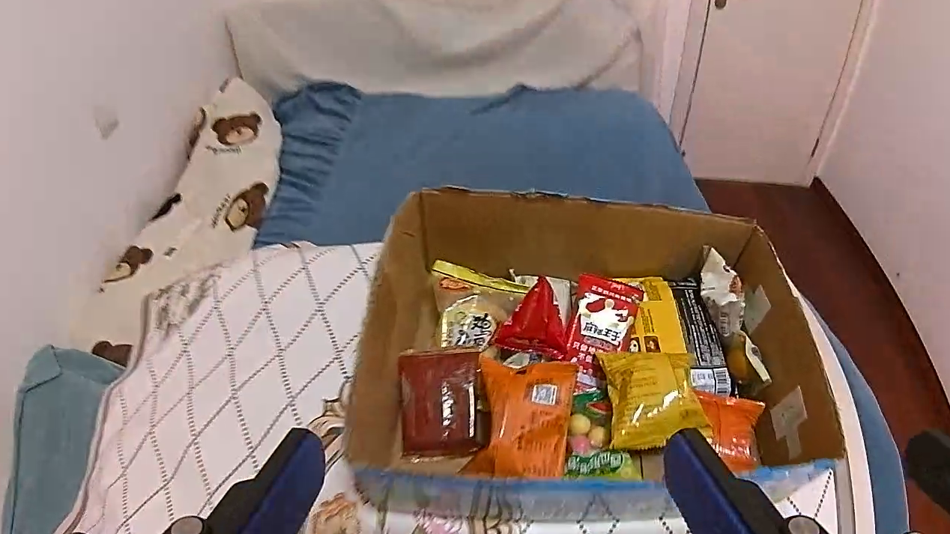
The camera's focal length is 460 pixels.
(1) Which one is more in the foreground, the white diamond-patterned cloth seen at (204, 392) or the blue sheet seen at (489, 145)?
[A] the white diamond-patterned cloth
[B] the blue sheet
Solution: A
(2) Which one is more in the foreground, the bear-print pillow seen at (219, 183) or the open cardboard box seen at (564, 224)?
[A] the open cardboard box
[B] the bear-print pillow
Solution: A
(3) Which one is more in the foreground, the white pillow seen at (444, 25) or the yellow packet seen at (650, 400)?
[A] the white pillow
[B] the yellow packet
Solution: B
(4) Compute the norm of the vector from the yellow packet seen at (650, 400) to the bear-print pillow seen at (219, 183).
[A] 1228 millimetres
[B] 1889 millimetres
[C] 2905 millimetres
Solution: A
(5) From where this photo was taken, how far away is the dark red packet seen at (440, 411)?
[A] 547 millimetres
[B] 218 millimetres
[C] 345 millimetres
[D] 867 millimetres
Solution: C
